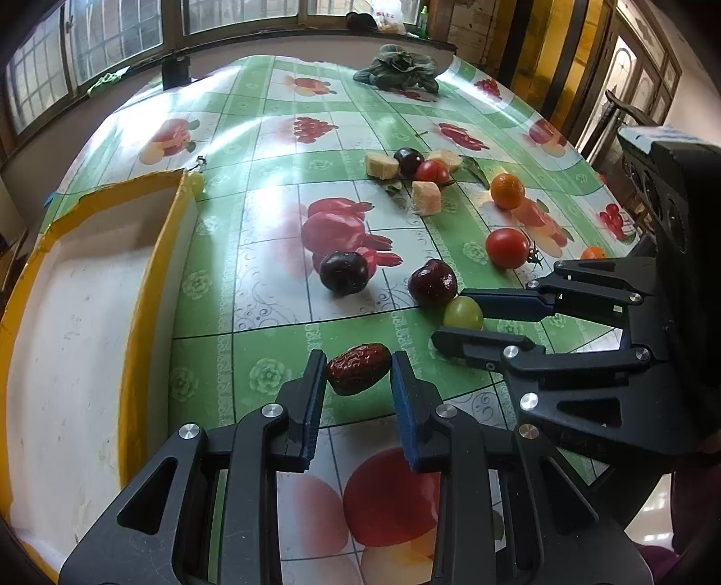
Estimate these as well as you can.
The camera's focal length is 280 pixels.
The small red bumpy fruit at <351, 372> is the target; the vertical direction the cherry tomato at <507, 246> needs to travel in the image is down.
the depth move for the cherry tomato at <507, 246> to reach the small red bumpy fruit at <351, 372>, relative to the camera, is closer
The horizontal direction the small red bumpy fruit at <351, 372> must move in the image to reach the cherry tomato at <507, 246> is right.
